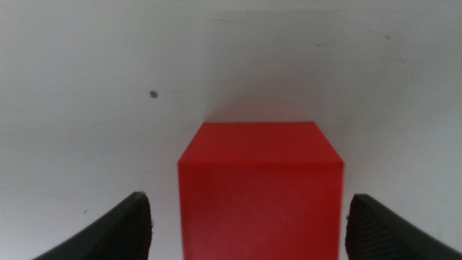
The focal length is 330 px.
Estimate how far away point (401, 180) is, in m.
0.144
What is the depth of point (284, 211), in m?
0.100
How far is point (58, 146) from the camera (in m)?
0.149
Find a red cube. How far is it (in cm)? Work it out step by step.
Pixel: (260, 191)
Edges: (179, 190), (342, 190)
Size in the image = 342 - 179 = 163 px
True size ≈ 5.2 cm
Distance from the camera = focal length × true size / size in the image = 330 × 5.2 / 163 = 10.5 cm
